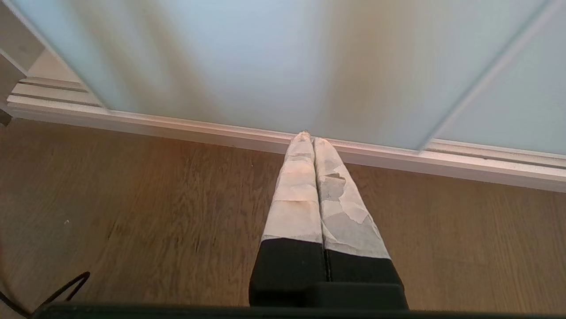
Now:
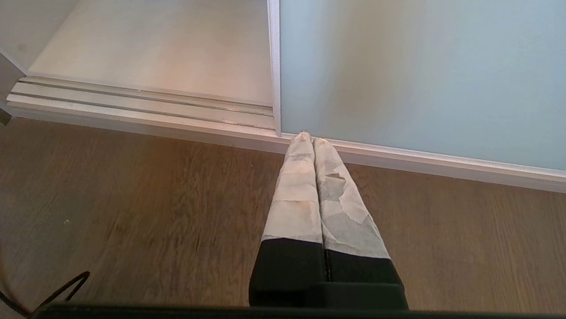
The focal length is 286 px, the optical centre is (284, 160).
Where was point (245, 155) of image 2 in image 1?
[244, 155]
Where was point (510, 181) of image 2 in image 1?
[510, 181]
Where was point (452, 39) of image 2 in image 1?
[451, 39]
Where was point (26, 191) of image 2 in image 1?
[27, 191]
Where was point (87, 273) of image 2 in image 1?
[88, 273]
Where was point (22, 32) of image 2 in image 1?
[22, 33]
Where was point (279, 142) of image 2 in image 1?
[279, 142]
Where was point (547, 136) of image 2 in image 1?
[547, 135]
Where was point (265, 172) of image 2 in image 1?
[265, 172]
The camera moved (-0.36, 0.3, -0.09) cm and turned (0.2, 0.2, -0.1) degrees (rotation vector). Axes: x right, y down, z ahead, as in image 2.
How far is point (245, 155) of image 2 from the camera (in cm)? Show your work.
Same point in image 1: (244, 155)
Lens distortion: small
Corrected for the turn = (244, 155) rotated by (-0.2, -0.2, 0.1) degrees = (243, 156)
Shift in x = 243 − 245 = -2 px, too small to triangulate
Depth ≈ 79.1 cm
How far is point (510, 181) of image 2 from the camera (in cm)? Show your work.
Same point in image 1: (510, 181)
Lens distortion: small
Corrected for the turn = (510, 181) rotated by (-0.2, -0.2, 0.1) degrees = (508, 182)
Shift in x = 508 − 510 = -2 px, too small to triangulate
Depth ≈ 75.2 cm
